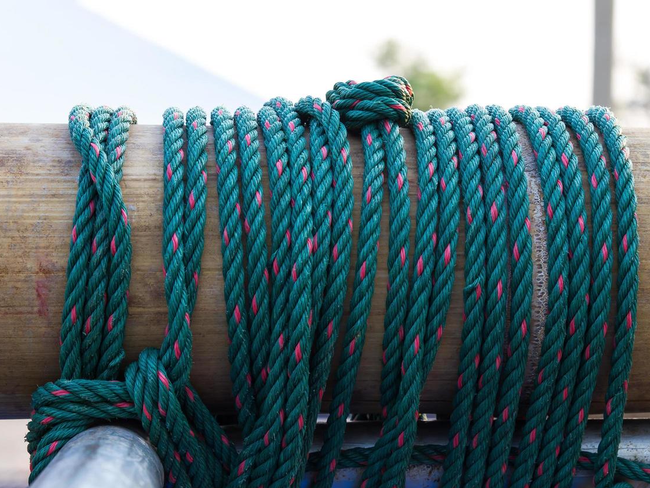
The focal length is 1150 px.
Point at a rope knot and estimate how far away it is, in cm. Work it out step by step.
Pixel: (372, 101)
Edges: (328, 101), (412, 99)
Size in the image = sqrt((412 - 328)^2 + (101 - 99)^2) = 84 px
Actual size: about 3.3 cm
Distance = focal length * actual size / size in the image = 1150 * 3.3 / 84 = 45.2 cm
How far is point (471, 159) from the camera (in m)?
0.454
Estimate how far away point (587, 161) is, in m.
0.455
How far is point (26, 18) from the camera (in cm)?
54.0
